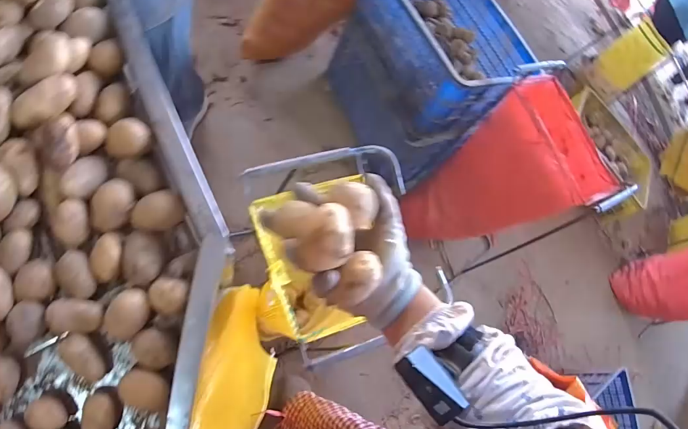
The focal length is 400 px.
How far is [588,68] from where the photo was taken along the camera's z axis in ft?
5.684

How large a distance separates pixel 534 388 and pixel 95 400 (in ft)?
1.477

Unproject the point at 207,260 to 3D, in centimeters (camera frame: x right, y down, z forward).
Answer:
(-14.3, 4.6, 40.4)

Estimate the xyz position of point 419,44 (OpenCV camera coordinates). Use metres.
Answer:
(0.199, -0.444, 0.967)

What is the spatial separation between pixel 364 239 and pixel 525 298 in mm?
1285

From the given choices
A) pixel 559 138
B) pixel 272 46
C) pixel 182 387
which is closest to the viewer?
pixel 182 387

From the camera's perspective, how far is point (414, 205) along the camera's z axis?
1.395 metres

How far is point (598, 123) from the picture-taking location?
161.5 centimetres

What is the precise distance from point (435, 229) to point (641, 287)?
1.140m

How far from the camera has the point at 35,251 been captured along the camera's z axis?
1.259ft

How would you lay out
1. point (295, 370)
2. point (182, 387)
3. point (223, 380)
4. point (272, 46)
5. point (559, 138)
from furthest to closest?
1. point (272, 46)
2. point (295, 370)
3. point (559, 138)
4. point (223, 380)
5. point (182, 387)

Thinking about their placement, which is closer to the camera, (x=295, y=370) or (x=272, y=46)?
(x=295, y=370)

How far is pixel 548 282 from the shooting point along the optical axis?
1.480 m

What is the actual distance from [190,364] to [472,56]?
123.7 centimetres

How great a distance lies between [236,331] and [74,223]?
0.338 metres

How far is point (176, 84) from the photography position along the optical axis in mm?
1030

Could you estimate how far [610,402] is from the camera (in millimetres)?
1172

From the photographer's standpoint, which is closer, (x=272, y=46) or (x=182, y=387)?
(x=182, y=387)

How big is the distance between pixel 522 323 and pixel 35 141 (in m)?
1.557

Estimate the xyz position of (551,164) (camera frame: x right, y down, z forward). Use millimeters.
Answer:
(458, -122, 802)

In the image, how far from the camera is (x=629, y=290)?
151.1 centimetres

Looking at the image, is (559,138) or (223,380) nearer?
(223,380)

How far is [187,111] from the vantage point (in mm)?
1132
